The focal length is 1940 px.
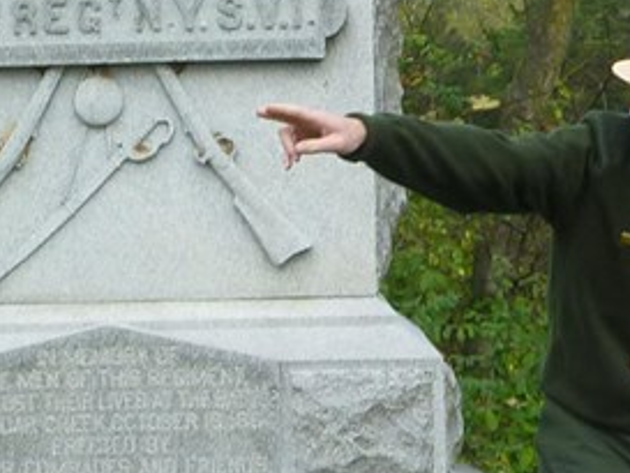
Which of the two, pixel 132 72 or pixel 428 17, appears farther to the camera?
pixel 428 17

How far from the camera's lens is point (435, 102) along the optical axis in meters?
7.43

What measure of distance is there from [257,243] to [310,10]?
0.56 meters

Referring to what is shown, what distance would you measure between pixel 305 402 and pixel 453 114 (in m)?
3.16

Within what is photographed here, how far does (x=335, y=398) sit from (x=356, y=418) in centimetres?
7

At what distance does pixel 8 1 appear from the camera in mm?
4574

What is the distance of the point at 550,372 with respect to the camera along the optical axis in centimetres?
405

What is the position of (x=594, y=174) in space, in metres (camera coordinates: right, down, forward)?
(0.56, -0.12, 3.88)

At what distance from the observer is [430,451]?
14.6ft

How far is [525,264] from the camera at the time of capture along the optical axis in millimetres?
7665

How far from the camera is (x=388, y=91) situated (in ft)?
15.4

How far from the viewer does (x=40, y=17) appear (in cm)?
457

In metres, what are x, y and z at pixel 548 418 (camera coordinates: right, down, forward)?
(0.48, 0.38, 4.03)

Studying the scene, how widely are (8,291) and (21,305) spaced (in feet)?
0.15

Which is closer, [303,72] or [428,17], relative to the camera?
[303,72]

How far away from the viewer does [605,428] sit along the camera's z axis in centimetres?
392

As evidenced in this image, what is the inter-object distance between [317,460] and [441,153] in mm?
1016

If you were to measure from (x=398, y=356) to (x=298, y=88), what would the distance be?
674mm

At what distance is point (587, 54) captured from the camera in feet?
30.7

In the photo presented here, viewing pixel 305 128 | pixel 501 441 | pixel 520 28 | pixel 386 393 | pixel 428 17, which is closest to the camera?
pixel 305 128

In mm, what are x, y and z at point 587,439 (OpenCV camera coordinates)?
(551, 411, 3919)

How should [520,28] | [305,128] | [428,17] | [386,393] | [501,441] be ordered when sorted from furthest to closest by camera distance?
[520,28] → [428,17] → [501,441] → [386,393] → [305,128]
